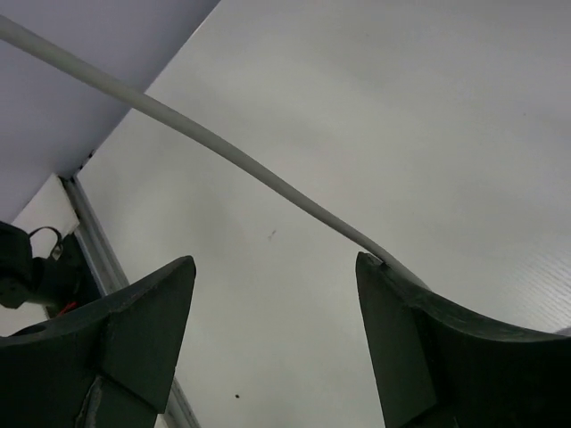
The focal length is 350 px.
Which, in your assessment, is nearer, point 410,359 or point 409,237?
point 410,359

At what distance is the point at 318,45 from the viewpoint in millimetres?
465

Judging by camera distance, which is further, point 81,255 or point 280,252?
point 81,255

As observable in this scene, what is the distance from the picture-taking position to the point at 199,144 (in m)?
0.509

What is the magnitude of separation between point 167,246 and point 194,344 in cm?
13.9

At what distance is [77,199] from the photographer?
61.6 cm

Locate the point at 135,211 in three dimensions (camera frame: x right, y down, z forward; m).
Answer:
(-0.227, -0.007, 0.524)

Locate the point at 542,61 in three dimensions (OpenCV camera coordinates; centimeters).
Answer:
(23.1, -14.1, 31.5)

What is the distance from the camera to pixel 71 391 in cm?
6.5

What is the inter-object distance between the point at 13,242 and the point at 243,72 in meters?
0.380

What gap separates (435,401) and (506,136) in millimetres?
306

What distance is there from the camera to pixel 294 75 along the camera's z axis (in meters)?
0.466

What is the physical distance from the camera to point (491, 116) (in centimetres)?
31.9

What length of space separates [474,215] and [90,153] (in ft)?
2.293

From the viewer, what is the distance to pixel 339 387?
0.975 feet

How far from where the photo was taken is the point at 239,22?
1.896 ft
